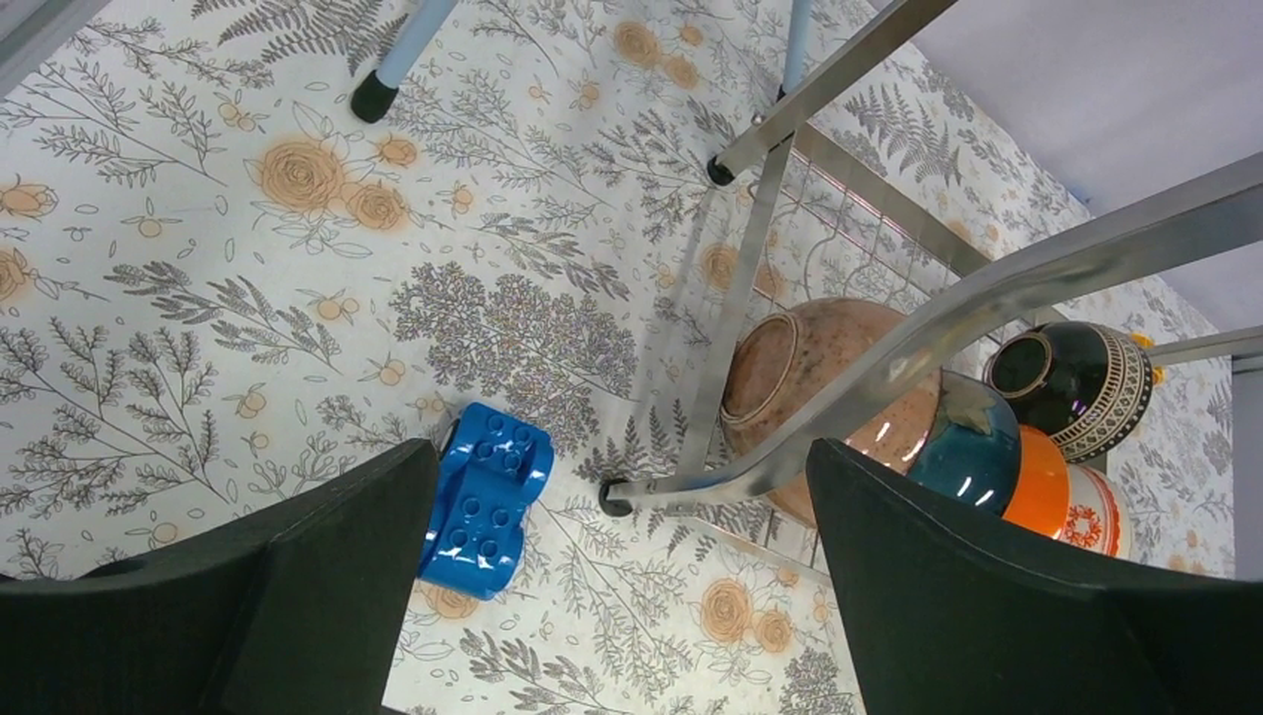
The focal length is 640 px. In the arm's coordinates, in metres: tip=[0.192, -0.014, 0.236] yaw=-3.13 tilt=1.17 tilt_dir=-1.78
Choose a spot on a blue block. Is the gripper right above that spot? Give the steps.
Blue block: at (498, 455)
Where the gripper would land: (439, 489)
Gap right in the image: about 0.026 m
Gap up in the image: about 0.019 m
Image right, in the arm's axes = (cos(yaw), sin(yaw)) = (cos(-3.13), sin(-3.13)) = (-1.000, -0.012)
Image up, in the arm's axes = (-sin(yaw), cos(yaw)) = (0.012, -1.000)
Move = gap right * image right + gap up * image up = 0.026 * (-1.000, -0.012) + 0.019 * (0.012, -1.000) = (-0.026, -0.019) m
Target = tip + move = (0.192, -0.014) + (-0.026, -0.019) = (0.166, -0.033) m
Length of the move = sqrt((-0.026)^2 + (-0.019)^2) = 0.032 m
Lined up (within 0.02 m)? 0.032 >= 0.02, so no
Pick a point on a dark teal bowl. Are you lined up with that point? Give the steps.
Dark teal bowl: at (967, 465)
Where the gripper would land: (439, 489)
Gap right in the image: about 0.237 m
Gap up in the image: about 0.011 m
Image right, in the arm's axes = (cos(yaw), sin(yaw)) = (cos(-3.13), sin(-3.13)) = (-1.000, -0.012)
Image up, in the arm's axes = (-sin(yaw), cos(yaw)) = (0.012, -1.000)
Move = gap right * image right + gap up * image up = 0.237 * (-1.000, -0.012) + 0.011 * (0.012, -1.000) = (-0.237, -0.014) m
Target = tip + move = (0.192, -0.014) + (-0.237, -0.014) = (-0.045, -0.028) m
Length of the move = sqrt((-0.237)^2 + (-0.014)^2) = 0.237 m
Lined up (within 0.02 m)? 0.237 >= 0.02, so no
